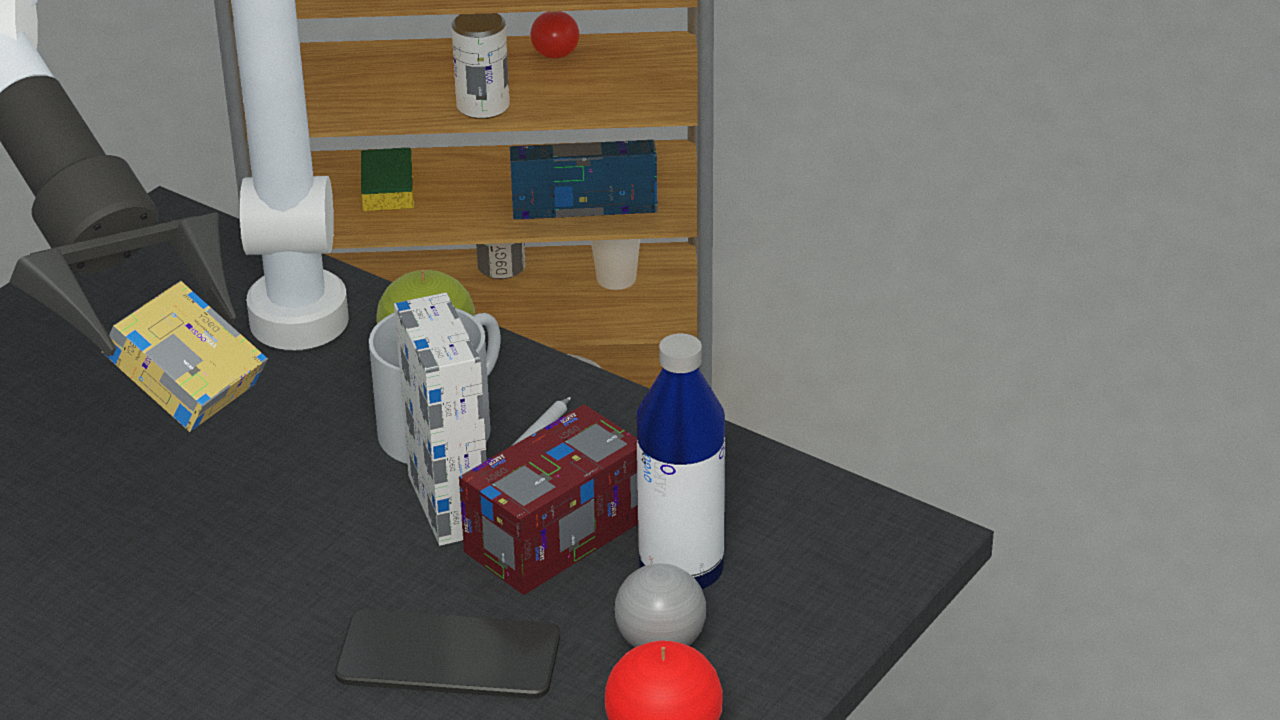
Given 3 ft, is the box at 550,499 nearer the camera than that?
No
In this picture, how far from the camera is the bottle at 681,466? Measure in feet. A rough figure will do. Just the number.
6
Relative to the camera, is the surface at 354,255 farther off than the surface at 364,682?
Yes
